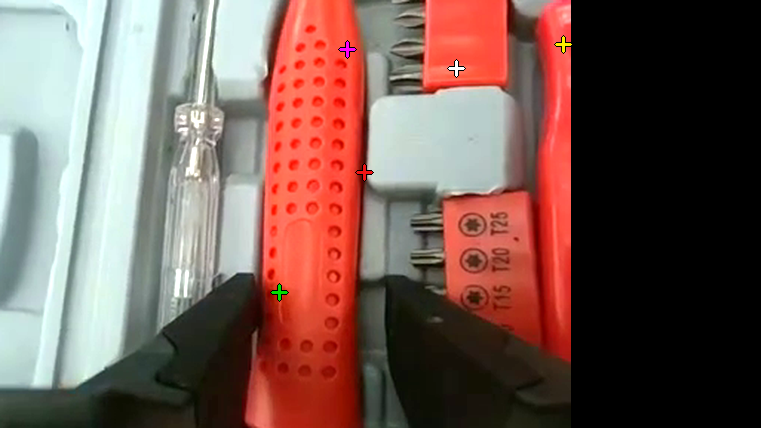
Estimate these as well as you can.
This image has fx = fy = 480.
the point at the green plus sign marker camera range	100 mm
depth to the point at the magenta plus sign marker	109 mm
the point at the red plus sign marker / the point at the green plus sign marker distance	33 mm
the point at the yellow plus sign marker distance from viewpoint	96 mm
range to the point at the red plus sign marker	107 mm
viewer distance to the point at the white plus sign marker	102 mm
